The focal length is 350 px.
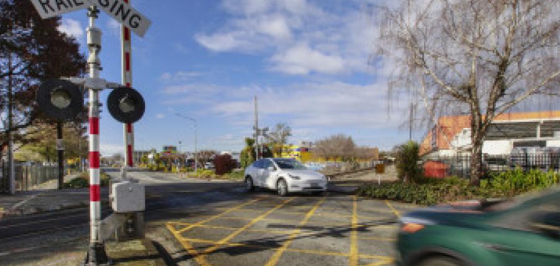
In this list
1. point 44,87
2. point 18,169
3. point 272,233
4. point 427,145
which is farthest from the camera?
point 18,169

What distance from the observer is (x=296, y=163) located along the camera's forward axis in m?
13.3

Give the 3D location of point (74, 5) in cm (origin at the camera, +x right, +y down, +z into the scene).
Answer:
(-247, -154, 409)

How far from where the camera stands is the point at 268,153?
4077 centimetres

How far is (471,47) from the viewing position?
10567 millimetres

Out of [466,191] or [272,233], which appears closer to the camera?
[272,233]

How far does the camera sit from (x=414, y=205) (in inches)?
404

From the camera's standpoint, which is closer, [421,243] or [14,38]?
[421,243]

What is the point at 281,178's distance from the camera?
40.3 feet

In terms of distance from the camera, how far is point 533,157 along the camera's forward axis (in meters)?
14.8

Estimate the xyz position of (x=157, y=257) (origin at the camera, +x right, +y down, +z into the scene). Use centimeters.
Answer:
(-162, 165, 449)

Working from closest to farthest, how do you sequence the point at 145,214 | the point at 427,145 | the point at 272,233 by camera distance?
the point at 272,233 → the point at 145,214 → the point at 427,145

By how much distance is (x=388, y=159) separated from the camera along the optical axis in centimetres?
6006

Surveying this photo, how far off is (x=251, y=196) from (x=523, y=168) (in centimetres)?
1102

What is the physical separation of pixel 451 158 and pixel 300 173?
7.29 metres

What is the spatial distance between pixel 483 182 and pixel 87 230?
36.8 feet

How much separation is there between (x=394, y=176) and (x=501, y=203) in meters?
22.5

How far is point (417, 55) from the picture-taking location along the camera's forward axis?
11321 millimetres

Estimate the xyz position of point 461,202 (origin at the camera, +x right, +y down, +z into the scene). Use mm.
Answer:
(2075, 797, 4022)

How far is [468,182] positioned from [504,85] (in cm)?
331

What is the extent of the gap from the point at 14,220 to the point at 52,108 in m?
6.30

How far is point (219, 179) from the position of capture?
1190 inches
